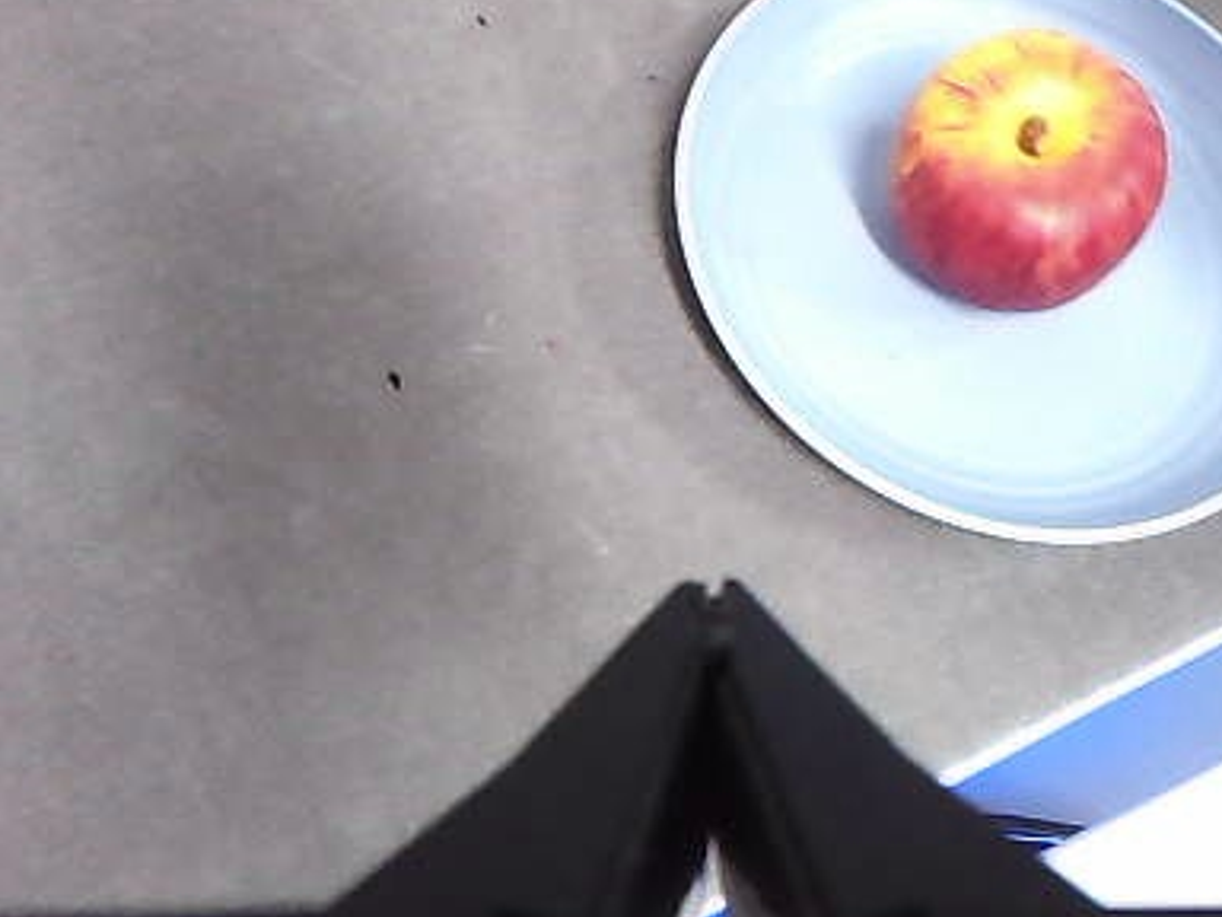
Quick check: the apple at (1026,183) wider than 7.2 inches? No.
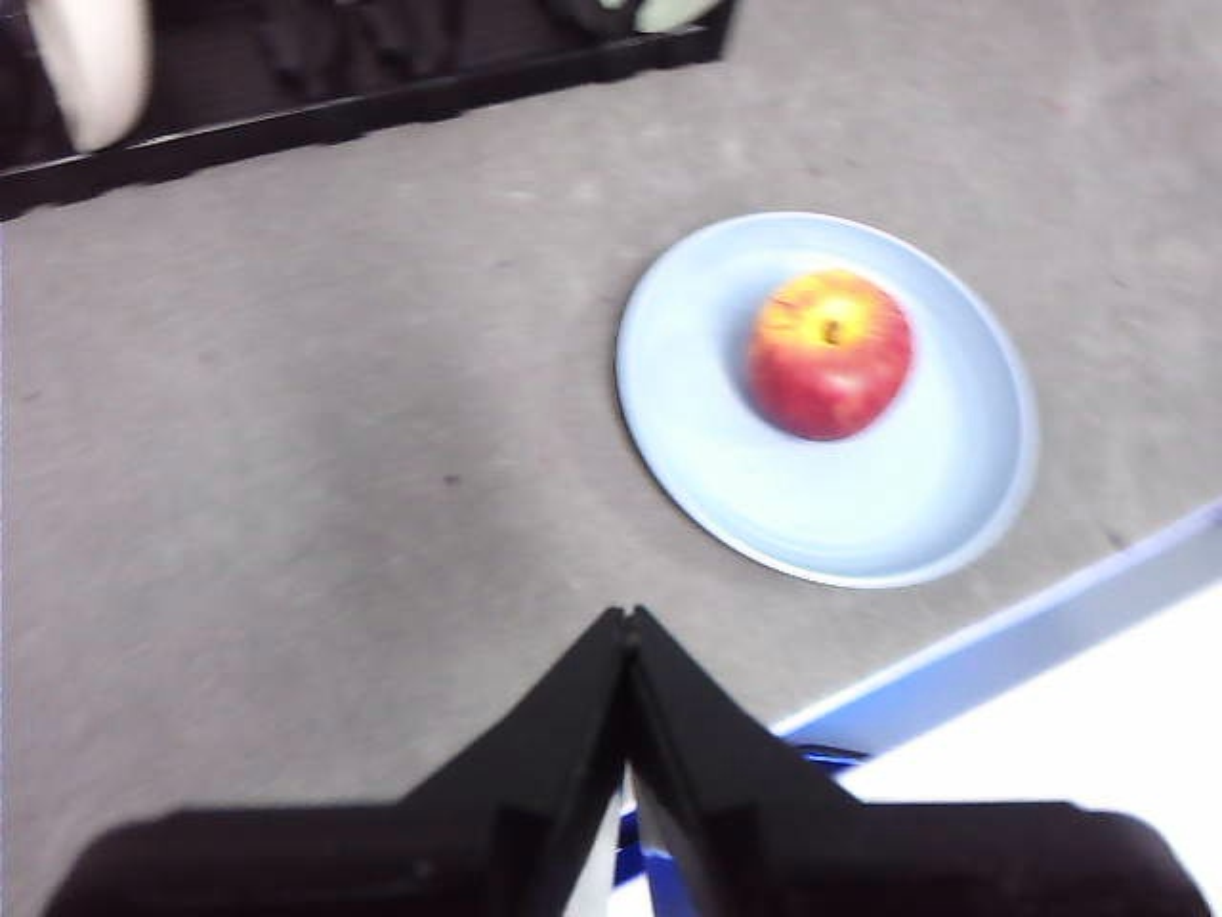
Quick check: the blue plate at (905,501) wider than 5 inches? Yes.
